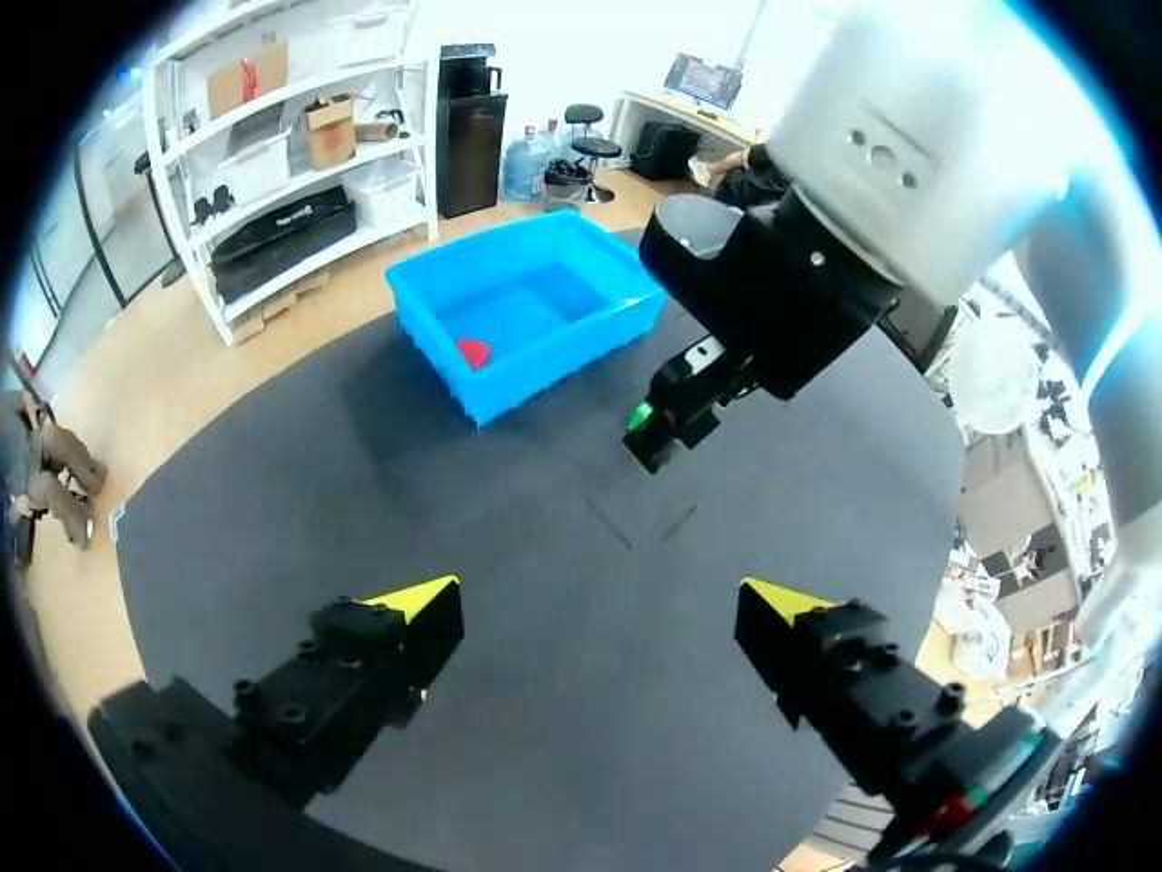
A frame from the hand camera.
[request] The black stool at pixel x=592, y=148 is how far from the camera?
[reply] 166.9 cm
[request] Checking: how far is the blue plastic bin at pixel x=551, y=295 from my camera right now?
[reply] 39.8 cm
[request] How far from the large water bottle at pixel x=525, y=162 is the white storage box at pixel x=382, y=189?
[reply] 82.7 cm
